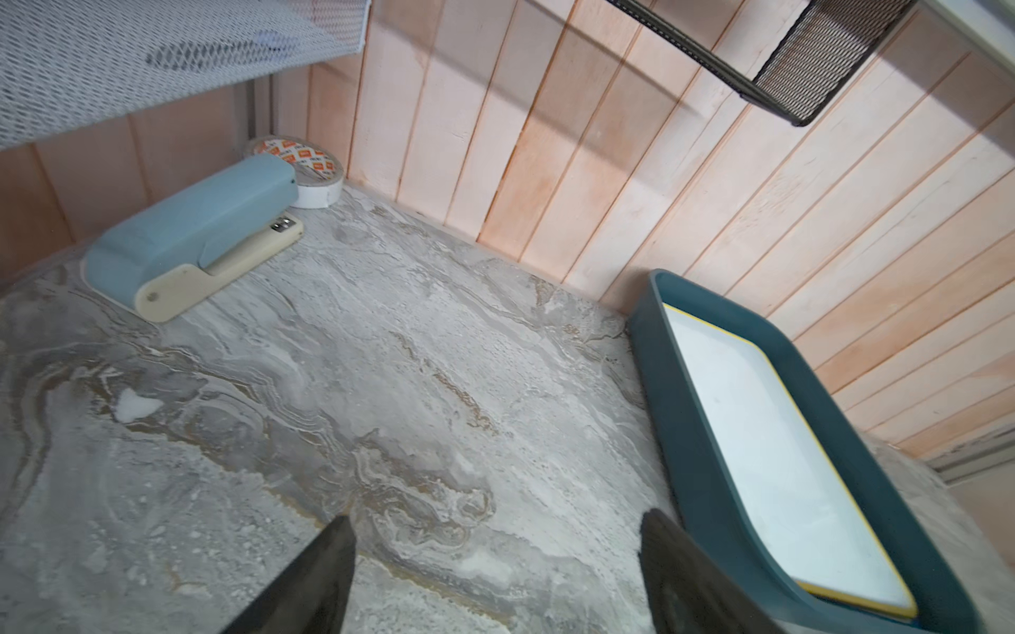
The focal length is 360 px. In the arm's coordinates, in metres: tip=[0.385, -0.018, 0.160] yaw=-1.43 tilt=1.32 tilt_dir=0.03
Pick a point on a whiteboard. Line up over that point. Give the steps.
Whiteboard: pixel (809, 522)
Where the gripper would land: (390, 629)
Error right in the image ≈ 0.380 m
Error up in the image ≈ 0.093 m
Image right, in the arm's axes = (cos(yaw), sin(yaw)) = (cos(-1.43), sin(-1.43)) = (0.140, -0.990)
Image up, in the arm's axes = (-sin(yaw), cos(yaw)) = (0.990, 0.140)
Move = error right × image right + error up × image up = 0.380 × (0.140, -0.990) + 0.093 × (0.990, 0.140) = (0.145, -0.363) m
Goal = tip + move = (0.385, -0.018) + (0.145, -0.363) = (0.530, -0.381) m
Length of the move = √(0.145² + (-0.363)²) = 0.391 m
Lined up already (within 0.02 m)? 0.391 ≥ 0.02, so no
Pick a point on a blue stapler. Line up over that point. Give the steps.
Blue stapler: pixel (199, 239)
Where the gripper would land: (390, 629)
Error right in the image ≈ -0.180 m
Error up in the image ≈ 0.180 m
Image right, in the arm's axes = (cos(yaw), sin(yaw)) = (cos(-1.43), sin(-1.43)) = (0.140, -0.990)
Image up, in the arm's axes = (-sin(yaw), cos(yaw)) = (0.990, 0.140)
Move = error right × image right + error up × image up = -0.180 × (0.140, -0.990) + 0.180 × (0.990, 0.140) = (0.153, 0.203) m
Goal = tip + move = (0.385, -0.018) + (0.153, 0.203) = (0.538, 0.185) m
Length of the move = √(0.153² + 0.203²) = 0.254 m
Lined up already (within 0.02 m)? 0.254 ≥ 0.02, so no
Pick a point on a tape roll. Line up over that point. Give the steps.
Tape roll: pixel (319, 168)
Where the gripper would land: (390, 629)
Error right in the image ≈ -0.162 m
Error up in the image ≈ 0.359 m
Image right, in the arm's axes = (cos(yaw), sin(yaw)) = (cos(-1.43), sin(-1.43)) = (0.140, -0.990)
Image up, in the arm's axes = (-sin(yaw), cos(yaw)) = (0.990, 0.140)
Move = error right × image right + error up × image up = -0.162 × (0.140, -0.990) + 0.359 × (0.990, 0.140) = (0.333, 0.211) m
Goal = tip + move = (0.385, -0.018) + (0.333, 0.211) = (0.718, 0.193) m
Length of the move = √(0.333² + 0.211²) = 0.394 m
Lined up already (within 0.02 m)? 0.394 ≥ 0.02, so no
